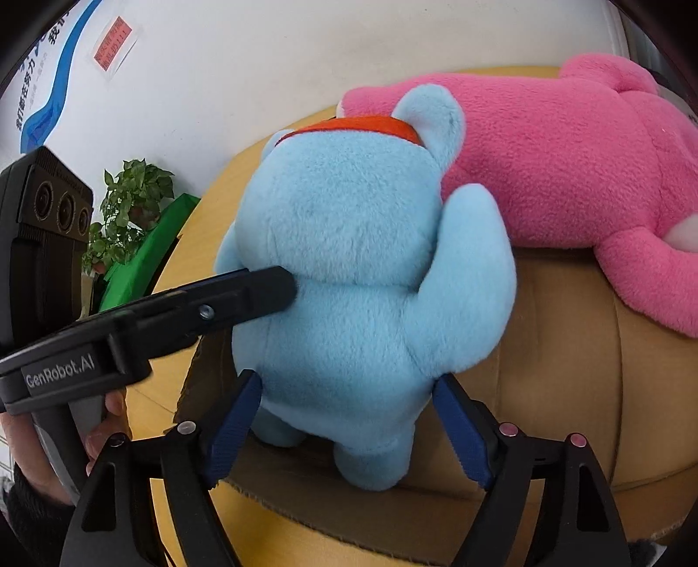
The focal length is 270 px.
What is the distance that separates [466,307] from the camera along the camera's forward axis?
8.4cm

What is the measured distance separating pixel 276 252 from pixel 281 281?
0.044 ft

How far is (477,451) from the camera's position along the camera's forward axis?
2.59 inches

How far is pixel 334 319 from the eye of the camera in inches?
3.95

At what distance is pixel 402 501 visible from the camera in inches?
4.54

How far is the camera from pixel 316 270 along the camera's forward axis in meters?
0.100

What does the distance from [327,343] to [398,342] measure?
0.088ft

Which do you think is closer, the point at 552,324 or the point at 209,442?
the point at 209,442

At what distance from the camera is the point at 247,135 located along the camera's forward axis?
0.715m

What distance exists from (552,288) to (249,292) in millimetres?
186

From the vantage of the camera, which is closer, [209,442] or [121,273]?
[209,442]

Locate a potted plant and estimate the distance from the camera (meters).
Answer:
(127, 196), 0.751 meters

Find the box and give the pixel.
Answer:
[559, 349]

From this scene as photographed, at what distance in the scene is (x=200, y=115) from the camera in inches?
24.98

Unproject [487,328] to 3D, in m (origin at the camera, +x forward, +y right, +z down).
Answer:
(0.086, 0.050, 0.010)

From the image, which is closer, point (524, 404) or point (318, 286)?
point (318, 286)

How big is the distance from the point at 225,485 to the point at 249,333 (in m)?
0.179

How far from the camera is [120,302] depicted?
71.9 centimetres

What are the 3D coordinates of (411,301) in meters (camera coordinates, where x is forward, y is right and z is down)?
(0.098, 0.024, 0.000)
